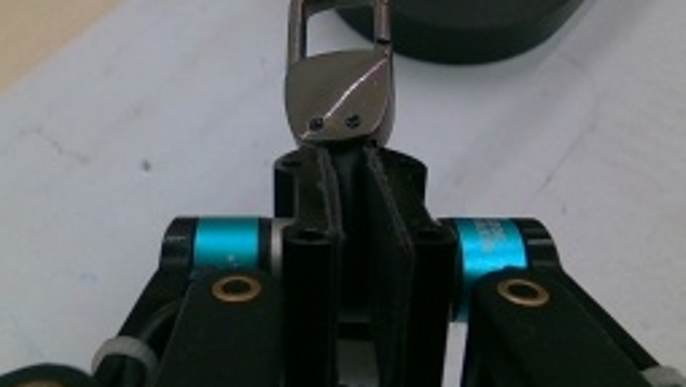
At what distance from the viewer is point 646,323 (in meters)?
0.257

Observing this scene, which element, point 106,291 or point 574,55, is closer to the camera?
point 106,291

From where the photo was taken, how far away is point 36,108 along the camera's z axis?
0.944ft

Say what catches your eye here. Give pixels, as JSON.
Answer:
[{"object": "metal key clip", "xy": [337, 68]}]

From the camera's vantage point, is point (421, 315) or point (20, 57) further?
point (20, 57)

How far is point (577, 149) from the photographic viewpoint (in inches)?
11.54

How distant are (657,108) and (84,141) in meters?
0.288

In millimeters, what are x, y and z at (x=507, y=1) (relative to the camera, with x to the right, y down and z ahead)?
(91, -108, 332)

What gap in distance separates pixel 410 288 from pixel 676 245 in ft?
0.776

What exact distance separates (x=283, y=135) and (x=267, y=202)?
38 mm

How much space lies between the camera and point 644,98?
0.309 meters

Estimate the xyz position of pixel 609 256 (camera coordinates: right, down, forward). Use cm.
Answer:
(11.6, 2.7, 26.9)

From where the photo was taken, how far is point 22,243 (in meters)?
0.256

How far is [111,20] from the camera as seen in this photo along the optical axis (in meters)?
0.316

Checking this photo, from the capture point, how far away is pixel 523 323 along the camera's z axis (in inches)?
2.71

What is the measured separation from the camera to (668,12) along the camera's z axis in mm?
336

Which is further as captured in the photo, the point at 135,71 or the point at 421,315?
the point at 135,71

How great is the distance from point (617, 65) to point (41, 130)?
0.300m
